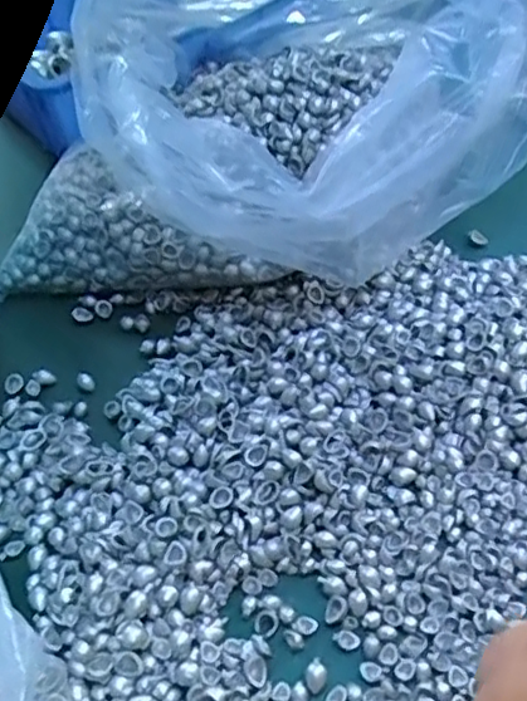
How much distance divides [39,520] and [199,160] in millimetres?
238

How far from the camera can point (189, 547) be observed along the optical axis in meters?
0.340

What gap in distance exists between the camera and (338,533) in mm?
348

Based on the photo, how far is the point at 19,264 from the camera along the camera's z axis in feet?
1.591

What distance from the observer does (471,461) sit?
0.362 metres

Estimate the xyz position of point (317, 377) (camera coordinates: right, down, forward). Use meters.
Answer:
(0.031, 0.015, 0.408)

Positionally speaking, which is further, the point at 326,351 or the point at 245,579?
the point at 326,351

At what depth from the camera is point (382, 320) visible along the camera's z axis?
42.9 centimetres

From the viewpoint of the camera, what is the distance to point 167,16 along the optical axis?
0.452 metres

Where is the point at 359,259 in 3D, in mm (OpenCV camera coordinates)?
(60, -57, 449)

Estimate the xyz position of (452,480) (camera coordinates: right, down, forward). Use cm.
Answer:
(9.5, 6.6, 35.9)

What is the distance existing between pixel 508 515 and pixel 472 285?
6.18 inches

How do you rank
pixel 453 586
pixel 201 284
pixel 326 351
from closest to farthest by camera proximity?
pixel 453 586
pixel 326 351
pixel 201 284

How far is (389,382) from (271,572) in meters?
0.122

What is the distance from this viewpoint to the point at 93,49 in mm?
446

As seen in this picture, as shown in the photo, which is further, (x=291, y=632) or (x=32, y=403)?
(x=32, y=403)

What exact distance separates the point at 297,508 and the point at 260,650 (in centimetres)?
6.8

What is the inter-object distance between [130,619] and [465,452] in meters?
0.182

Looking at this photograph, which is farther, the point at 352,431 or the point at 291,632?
the point at 352,431

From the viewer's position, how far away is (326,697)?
299 mm

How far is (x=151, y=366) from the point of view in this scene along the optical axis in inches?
17.27

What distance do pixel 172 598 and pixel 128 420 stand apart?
0.378 ft

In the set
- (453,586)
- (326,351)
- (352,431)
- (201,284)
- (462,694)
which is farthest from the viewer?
(201,284)
